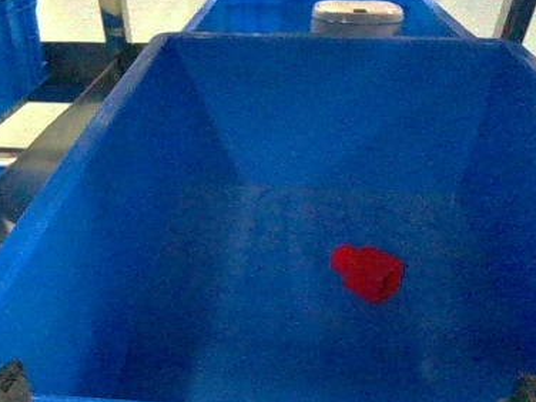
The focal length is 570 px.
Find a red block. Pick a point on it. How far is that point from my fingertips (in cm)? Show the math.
Where the fingertips would meet: at (264, 380), depth ≈ 10.1 cm
Red block: at (368, 270), depth ≈ 48.3 cm
Forward = object depth - fingertip depth = 48.3 - 10.1 = 38.2 cm
Right of the fingertips ≈ 12.3 cm
Down from the fingertips ≈ -0.7 cm
Straight-line distance = sqrt(forward^2 + right^2 + down^2) = sqrt(38.2^2 + 12.3^2 + (-0.7)^2) = 40.1 cm
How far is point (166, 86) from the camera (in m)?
0.540
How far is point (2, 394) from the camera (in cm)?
8.6
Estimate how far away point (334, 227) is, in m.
0.592
